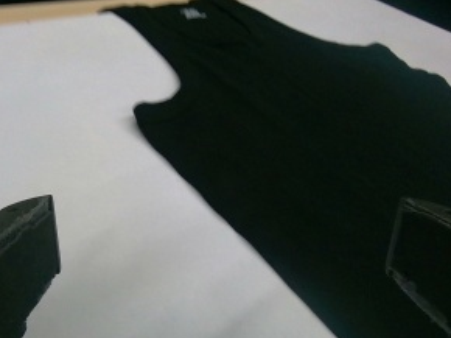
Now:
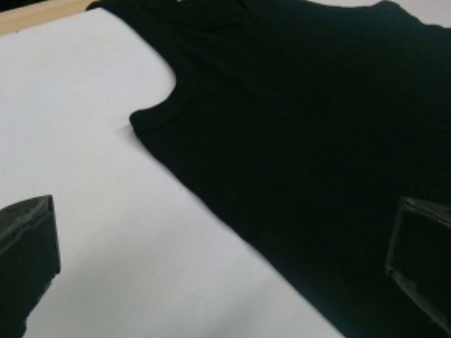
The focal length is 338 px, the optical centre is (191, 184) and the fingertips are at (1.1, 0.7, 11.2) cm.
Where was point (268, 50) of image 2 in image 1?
[269, 69]
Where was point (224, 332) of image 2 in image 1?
[221, 333]
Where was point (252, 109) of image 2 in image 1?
[252, 118]
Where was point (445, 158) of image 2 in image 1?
[429, 180]
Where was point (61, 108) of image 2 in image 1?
[65, 93]
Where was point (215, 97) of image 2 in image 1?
[217, 102]
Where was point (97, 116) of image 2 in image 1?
[100, 104]
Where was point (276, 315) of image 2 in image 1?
[273, 316]
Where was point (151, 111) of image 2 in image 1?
[154, 107]
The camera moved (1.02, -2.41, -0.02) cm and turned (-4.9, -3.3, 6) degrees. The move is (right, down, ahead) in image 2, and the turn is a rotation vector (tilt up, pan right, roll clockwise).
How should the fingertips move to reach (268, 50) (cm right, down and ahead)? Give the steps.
In image 1: (269, 69)
Lens distortion: small
Without the rotation = (269, 69) rotated by (4.9, 3.3, -6) degrees = (278, 25)
Parallax in y = 25 - 50 = -25 px
Pixels from centre = 25 - 184 = -159 px
Depth = (focal length * move down - pixels from centre * move ahead) / parallax = (338 * (-2.41) - (-159) * (-0.02)) / (-25) = (-814.58 - 3.18) / (-25) = -817.76 / (-25) = 32.7 cm
Right of the camera = (x - centre x) * depth / focal length = (268 - 191) * 32.7 / 338 = 7.4 cm
Down from the camera = (y - centre y) * depth / focal length = (50 - 184) * 32.7 / 338 = -13.0 cm
Offset = (right, down, depth) - fingertips = (7.4, -13.0, 32.7) - (1.1, 0.7, 11.2) = (6.3, -13.7, 21.5) cm
If I closed now, would that point be between the fingertips? no
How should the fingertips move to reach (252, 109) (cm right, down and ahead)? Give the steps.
In image 1: (252, 118)
Lens distortion: small
Without the rotation = (252, 118) rotated by (4.9, 3.3, -6) degrees = (265, 79)
Parallax in y = 79 - 109 = -30 px
Pixels from centre = 79 - 184 = -105 px
Depth = (focal length * move down - pixels from centre * move ahead) / parallax = (338 * (-2.41) - (-105) * (-0.02)) / (-30) = (-814.58 - 2.1) / (-30) = -816.68 / (-30) = 27.2 cm
Right of the camera = (x - centre x) * depth / focal length = (252 - 191) * 27.2 / 338 = 4.9 cm
Down from the camera = (y - centre y) * depth / focal length = (109 - 184) * 27.2 / 338 = -6.0 cm
Offset = (right, down, depth) - fingertips = (4.9, -6.0, 27.2) - (1.1, 0.7, 11.2) = (3.8, -6.7, 16.0) cm
If I closed now, would that point be between the fingertips? no
